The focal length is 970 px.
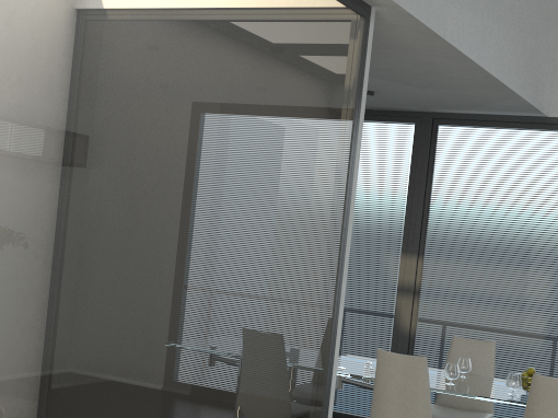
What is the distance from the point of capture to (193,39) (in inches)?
133

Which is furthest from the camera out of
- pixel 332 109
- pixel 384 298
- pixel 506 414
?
pixel 384 298

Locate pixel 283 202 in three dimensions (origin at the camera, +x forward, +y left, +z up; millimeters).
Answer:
(4078, -21, 24)

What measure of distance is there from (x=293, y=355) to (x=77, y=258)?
1.59 meters

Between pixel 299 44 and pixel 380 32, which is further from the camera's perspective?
pixel 380 32

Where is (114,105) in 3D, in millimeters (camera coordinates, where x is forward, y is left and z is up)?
(3030, 506, 317)

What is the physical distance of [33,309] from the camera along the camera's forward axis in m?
2.77

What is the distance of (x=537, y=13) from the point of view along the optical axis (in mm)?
6981

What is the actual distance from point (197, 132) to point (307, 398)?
1.58 metres

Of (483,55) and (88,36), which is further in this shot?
(483,55)

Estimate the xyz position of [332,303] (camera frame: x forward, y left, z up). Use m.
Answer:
(4.60, -0.25, -0.45)

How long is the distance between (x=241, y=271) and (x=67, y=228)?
1059 millimetres

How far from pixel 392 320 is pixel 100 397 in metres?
5.22

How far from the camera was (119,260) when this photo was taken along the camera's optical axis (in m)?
3.11

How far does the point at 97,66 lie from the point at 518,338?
5400 millimetres

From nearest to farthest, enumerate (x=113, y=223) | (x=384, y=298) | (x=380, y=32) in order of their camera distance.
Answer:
(x=113, y=223) < (x=380, y=32) < (x=384, y=298)

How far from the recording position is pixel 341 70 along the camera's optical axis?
4.48 m

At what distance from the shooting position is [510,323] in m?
7.59

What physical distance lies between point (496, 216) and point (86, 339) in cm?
528

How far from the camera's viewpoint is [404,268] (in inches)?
316

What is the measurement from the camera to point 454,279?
7.86 m

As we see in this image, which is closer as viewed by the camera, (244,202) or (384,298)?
(244,202)

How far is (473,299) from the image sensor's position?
25.4ft
